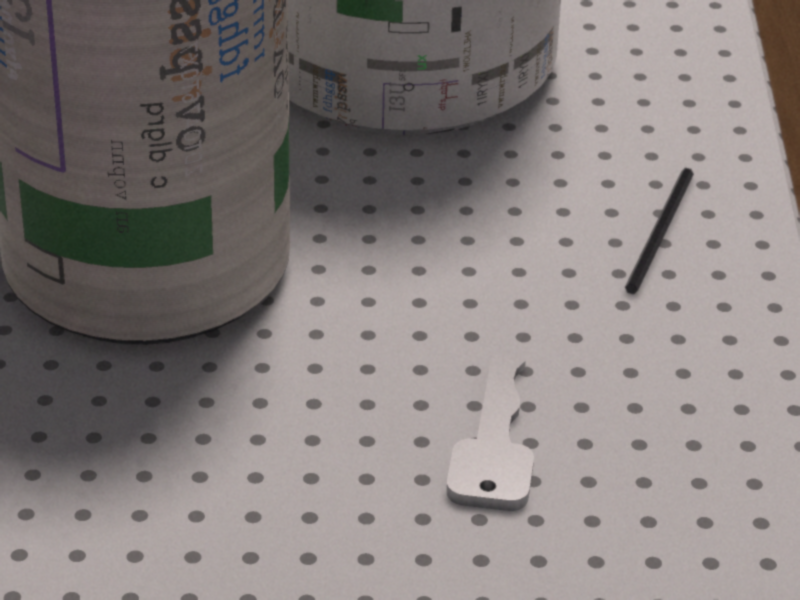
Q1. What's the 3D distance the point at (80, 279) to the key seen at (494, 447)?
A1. 10.8 cm.

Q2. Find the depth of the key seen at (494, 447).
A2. 55.9 cm.

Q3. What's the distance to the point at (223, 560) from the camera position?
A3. 53.4 cm.

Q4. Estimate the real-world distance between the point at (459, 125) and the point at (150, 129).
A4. 13.4 cm.

